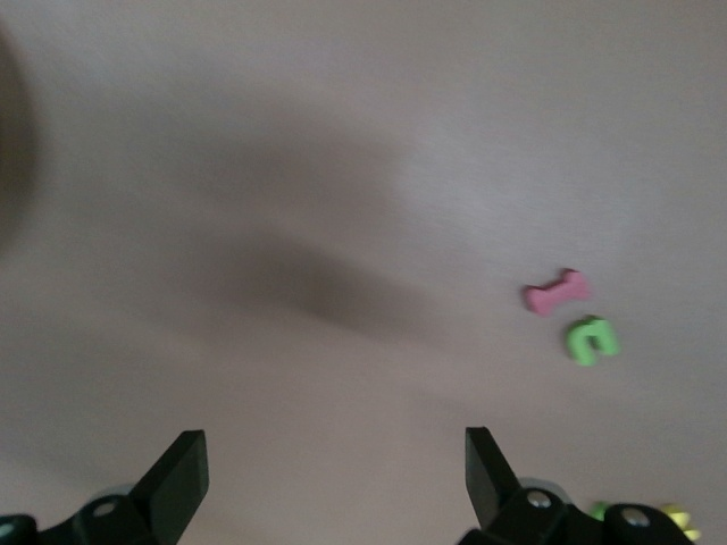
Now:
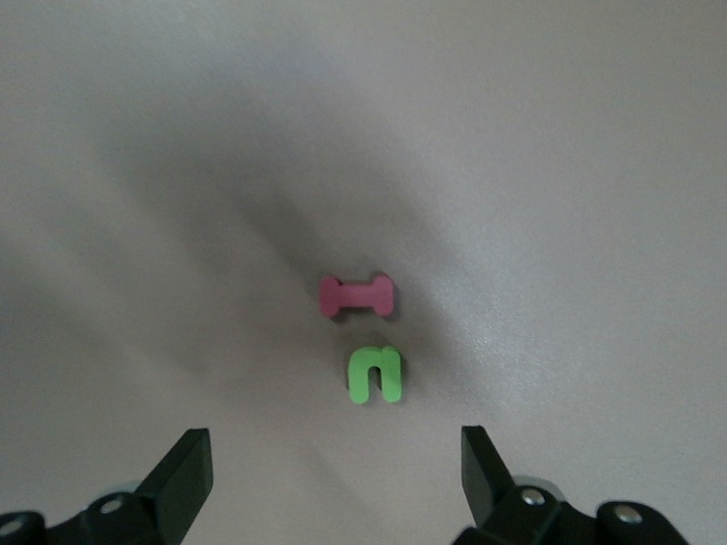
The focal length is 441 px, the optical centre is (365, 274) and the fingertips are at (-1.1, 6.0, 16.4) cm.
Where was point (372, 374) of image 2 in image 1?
[587, 341]
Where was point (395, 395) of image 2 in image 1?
[615, 350]
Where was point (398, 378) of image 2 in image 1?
[613, 338]
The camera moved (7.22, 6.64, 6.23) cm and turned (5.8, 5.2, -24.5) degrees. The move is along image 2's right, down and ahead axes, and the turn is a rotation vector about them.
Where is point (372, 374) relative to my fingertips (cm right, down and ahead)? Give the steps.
Same point in image 1: (587, 341)
Lens distortion: small
With the camera's turn undone = (587, 341) rotated by (-5.8, -5.2, 24.5) degrees = (490, 461)
Disparity in x = 490 - 372 = 118 px
Pixels from centre = 490 - 365 = 125 px
Depth = (focal length * move right - pixels from centre * move ahead) / disparity = (441 * 7.22 - 125 * 6.23) / 118 = (3184.02 - 778.75) / 118 = 2405.27 / 118 = 20.4 cm
Right of the camera = (x - centre x) * depth / focal length = (372 - 365) * 20.4 / 441 = 0.3 cm
Down from the camera = (y - centre y) * depth / focal length = (374 - 274) * 20.4 / 441 = 4.6 cm
Offset = (right, down, depth) - fingertips = (0.3, 4.6, 20.4) - (-1.1, 6.0, 16.4) = (1.4, -1.4, 4.0) cm
Is that point where the fingertips would close? no
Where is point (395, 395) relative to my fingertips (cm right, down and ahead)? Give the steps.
Same point in image 1: (615, 350)
Lens distortion: small
With the camera's turn undone = (615, 350) rotated by (-5.8, -5.2, 24.5) degrees = (511, 480)
Disparity in x = 511 - 395 = 116 px
Pixels from centre = 511 - 365 = 146 px
Depth = (focal length * move right - pixels from centre * move ahead) / disparity = (441 * 7.22 - 146 * 6.23) / 116 = (3184.02 - 909.58) / 116 = 2274.44 / 116 = 19.6 cm
Right of the camera = (x - centre x) * depth / focal length = (395 - 365) * 19.6 / 441 = 1.3 cm
Down from the camera = (y - centre y) * depth / focal length = (395 - 274) * 19.6 / 441 = 5.4 cm
Offset = (right, down, depth) - fingertips = (1.3, 5.4, 19.6) - (-1.1, 6.0, 16.4) = (2.4, -0.6, 3.2) cm
Is that point where the fingertips would close? no
